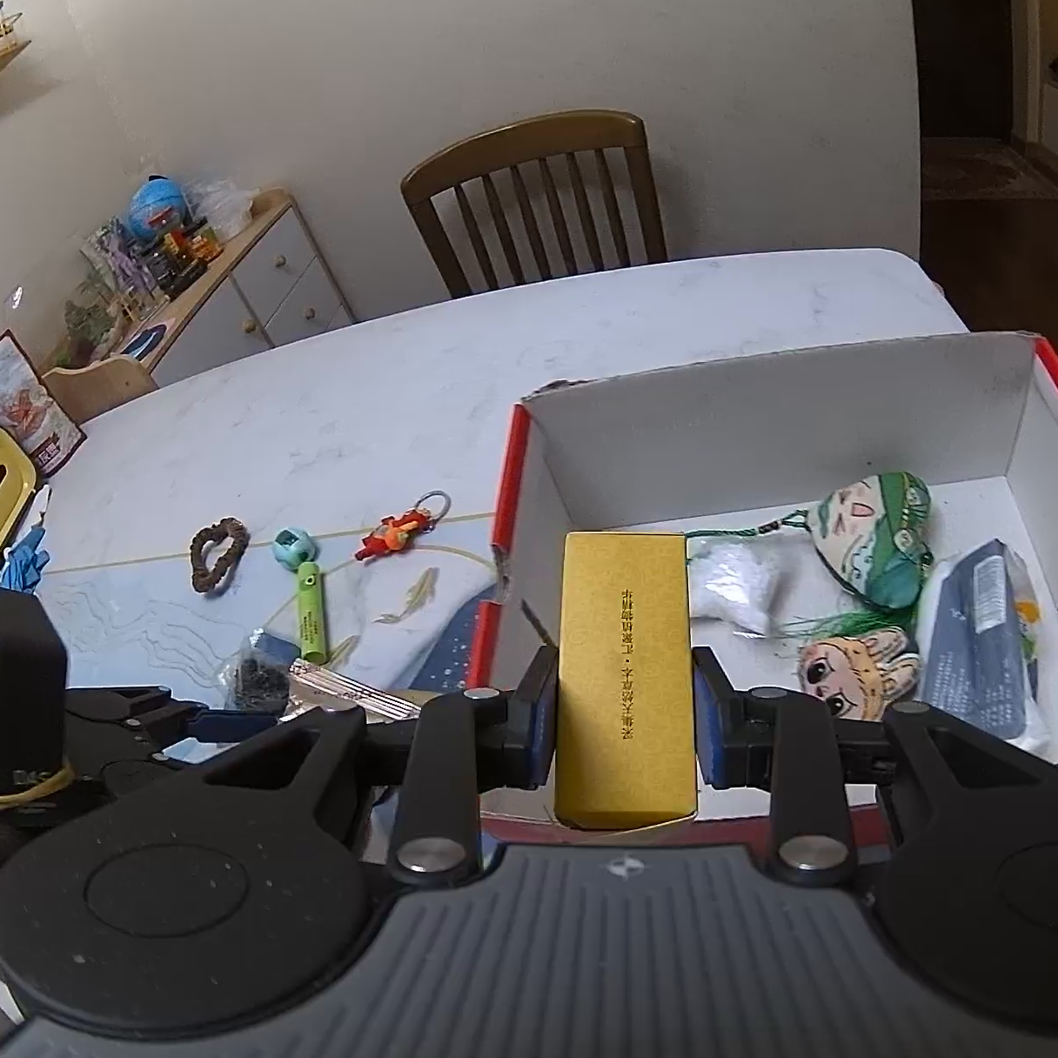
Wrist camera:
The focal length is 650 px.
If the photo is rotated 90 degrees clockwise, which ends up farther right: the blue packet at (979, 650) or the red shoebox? the red shoebox
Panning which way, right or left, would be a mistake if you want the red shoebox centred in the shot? left
